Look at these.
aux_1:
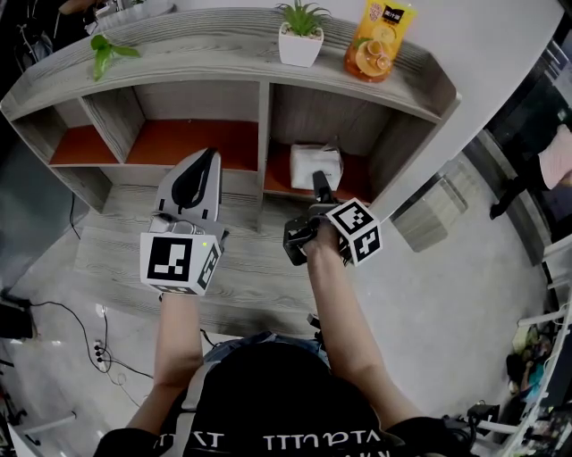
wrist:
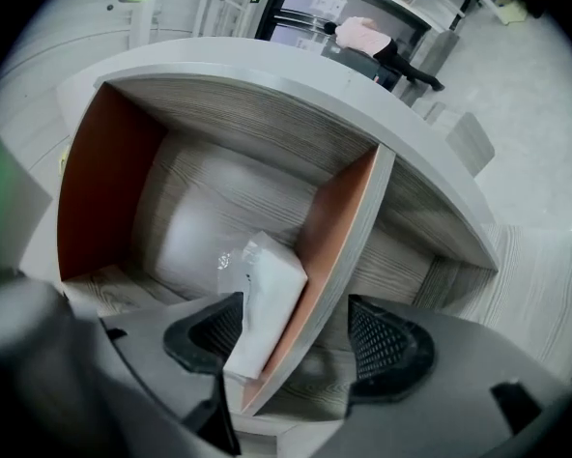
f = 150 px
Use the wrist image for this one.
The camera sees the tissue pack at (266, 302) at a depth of nine centimetres.
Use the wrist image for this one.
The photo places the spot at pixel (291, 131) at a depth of nine centimetres.
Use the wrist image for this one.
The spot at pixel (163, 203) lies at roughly nineteen centimetres from the camera.
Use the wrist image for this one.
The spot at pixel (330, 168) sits twelve centimetres from the camera.
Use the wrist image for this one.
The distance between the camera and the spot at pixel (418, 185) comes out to eight centimetres.
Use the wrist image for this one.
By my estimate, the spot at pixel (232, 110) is nine centimetres from the camera.
